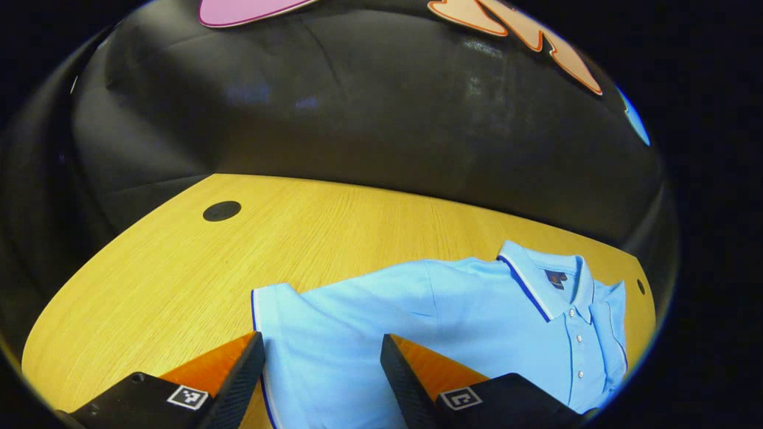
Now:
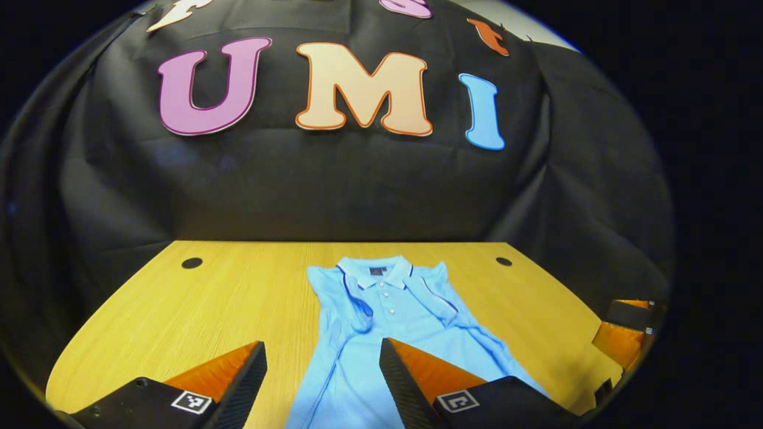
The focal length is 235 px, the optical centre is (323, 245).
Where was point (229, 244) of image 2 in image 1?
[298, 187]
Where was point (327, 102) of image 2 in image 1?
out of view
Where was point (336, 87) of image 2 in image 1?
out of view
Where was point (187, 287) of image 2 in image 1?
[193, 271]
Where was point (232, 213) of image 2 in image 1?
[309, 134]
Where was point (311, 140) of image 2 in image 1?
[456, 33]
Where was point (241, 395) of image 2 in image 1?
on the gripper
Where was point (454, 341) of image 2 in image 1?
out of view
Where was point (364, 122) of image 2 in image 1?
out of view
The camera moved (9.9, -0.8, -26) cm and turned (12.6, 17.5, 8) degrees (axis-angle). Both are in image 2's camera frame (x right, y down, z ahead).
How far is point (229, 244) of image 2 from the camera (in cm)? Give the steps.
Match in image 1: (298, 187)
Lens distortion: too large to triangulate
Estimated depth ≈ 59.5 cm
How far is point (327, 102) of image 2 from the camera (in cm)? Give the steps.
Match in image 1: out of view, so can't triangulate
Estimated depth ≈ 44.4 cm
